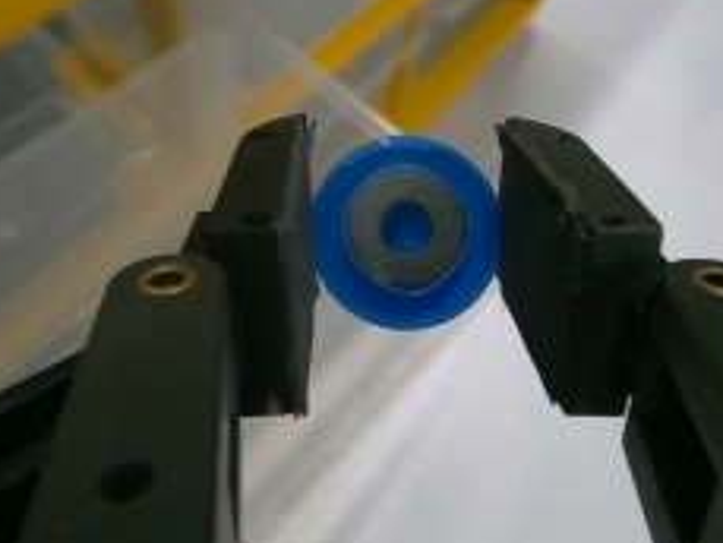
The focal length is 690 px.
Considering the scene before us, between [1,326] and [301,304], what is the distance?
128 mm

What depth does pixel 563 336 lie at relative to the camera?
0.287 ft

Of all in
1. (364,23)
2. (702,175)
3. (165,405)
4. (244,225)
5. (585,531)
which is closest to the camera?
(165,405)

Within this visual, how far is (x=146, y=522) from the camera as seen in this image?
5.1 centimetres

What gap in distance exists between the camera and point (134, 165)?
0.191 meters

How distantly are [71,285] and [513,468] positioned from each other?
0.202 metres

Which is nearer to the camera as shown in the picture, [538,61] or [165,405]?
[165,405]

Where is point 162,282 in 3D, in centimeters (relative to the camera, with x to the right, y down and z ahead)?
(-2.4, 0.1, 8.1)

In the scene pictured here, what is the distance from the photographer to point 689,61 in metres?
0.423

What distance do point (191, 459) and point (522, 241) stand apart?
6.1cm

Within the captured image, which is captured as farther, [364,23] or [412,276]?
[364,23]

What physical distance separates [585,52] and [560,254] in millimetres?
373

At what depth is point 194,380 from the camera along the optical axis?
6.5cm

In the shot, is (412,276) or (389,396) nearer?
(412,276)

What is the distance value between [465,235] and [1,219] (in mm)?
122

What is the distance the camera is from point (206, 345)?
0.069 meters

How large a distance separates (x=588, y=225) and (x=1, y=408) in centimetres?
6.8

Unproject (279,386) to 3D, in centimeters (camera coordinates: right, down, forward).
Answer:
(-1.1, 1.5, 9.1)

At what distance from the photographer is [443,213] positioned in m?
0.101

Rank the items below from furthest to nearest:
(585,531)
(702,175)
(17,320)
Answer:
(702,175) → (585,531) → (17,320)

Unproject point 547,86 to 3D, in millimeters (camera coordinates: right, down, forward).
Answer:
(111, -110, 401)

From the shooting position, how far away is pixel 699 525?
7.2 centimetres

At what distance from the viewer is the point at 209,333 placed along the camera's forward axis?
0.235 feet
